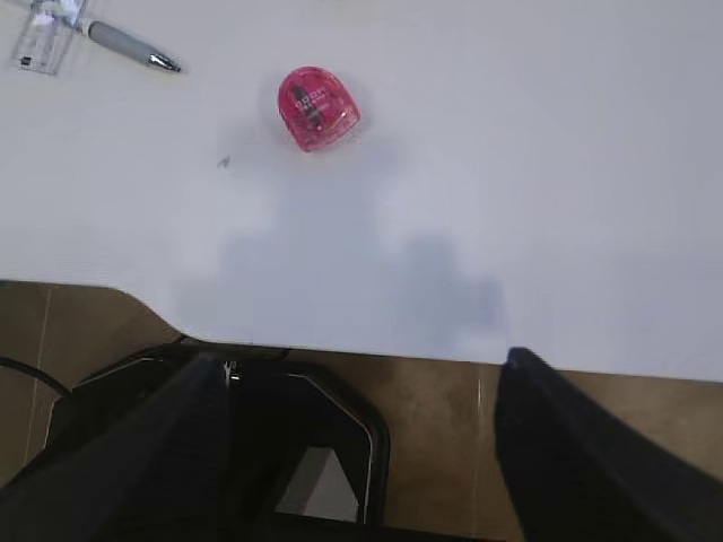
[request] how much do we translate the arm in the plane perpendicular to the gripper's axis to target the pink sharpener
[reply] left by 1.6 cm, then up by 2.0 cm
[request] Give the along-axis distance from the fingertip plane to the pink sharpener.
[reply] 19.2 cm
